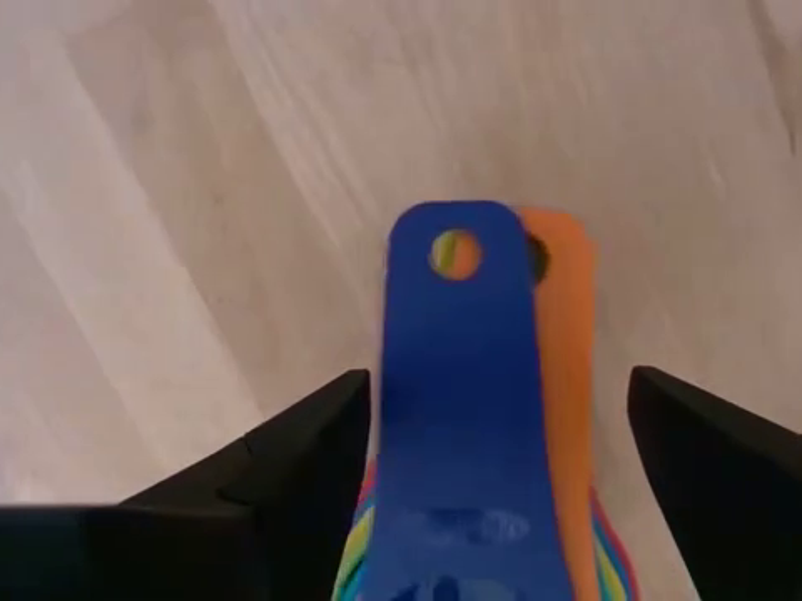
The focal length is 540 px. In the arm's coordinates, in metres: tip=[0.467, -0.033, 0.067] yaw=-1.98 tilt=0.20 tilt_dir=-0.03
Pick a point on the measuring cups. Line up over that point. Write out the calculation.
Measuring cups: at (477, 416)
Spot straight below the gripper: (505, 399)
Gap right in the image: about -0.005 m
Gap up in the image: about -0.001 m
Image right, in the arm's axes = (cos(yaw), sin(yaw)) = (cos(-1.98), sin(-1.98)) = (-0.398, -0.917)
Image up, in the arm's axes = (-sin(yaw), cos(yaw)) = (0.917, -0.398)
Move = gap right * image right + gap up * image up = -0.005 * (-0.398, -0.917) + (-0.001) * (0.917, -0.398) = (0.001, 0.005) m
Target = tip + move = (0.467, -0.033) + (0.001, 0.005) = (0.468, -0.028) m
Distance to move = sqrt(0.001^2 + 0.005^2) = 0.005 m
Lined up already (within 0.02 m)? 0.005 < 0.02, so yes
